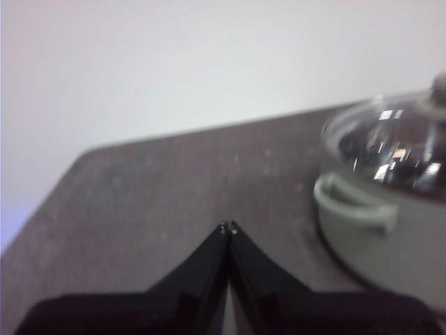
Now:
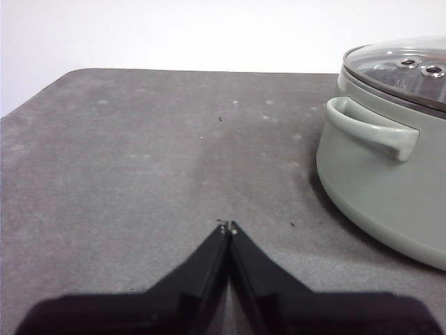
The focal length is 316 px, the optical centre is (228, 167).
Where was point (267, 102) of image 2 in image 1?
[266, 153]
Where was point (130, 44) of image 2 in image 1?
[132, 118]
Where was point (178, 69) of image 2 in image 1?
[179, 131]
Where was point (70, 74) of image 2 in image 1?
[82, 157]
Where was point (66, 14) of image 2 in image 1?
[71, 103]
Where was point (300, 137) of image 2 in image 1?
[301, 187]
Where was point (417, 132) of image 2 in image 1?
[395, 207]
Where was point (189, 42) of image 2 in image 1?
[185, 106]
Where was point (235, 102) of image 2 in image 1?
[236, 158]
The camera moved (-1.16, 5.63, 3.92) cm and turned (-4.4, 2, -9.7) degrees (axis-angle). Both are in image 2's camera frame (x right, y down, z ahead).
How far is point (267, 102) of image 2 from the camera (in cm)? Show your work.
Match in image 1: (266, 153)
Lens distortion: small
Corrected for the turn = (266, 153) rotated by (4.4, -2, 9.7) degrees = (259, 134)
Disparity in y = 134 - 102 = 32 px
Pixels from centre = 134 - 167 = -33 px
Depth = (focal length * move down - pixels from centre * move ahead) / disparity = (316 * 5.63 - (-33) * 3.92) / 32 = (1779.08 - (-129.36)) / 32 = 1908.44 / 32 = 59.6 cm
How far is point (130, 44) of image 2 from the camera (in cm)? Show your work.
Match in image 1: (132, 118)
Lens distortion: small
Corrected for the turn = (132, 118) rotated by (4.4, -2, 9.7) degrees = (130, 75)
Disparity in y = 75 - 44 = 31 px
Pixels from centre = 75 - 167 = -92 px
Depth = (focal length * move down - pixels from centre * move ahead) / disparity = (316 * 5.63 - (-92) * 3.92) / 31 = (1779.08 - (-360.64)) / 31 = 2139.72 / 31 = 69.0 cm
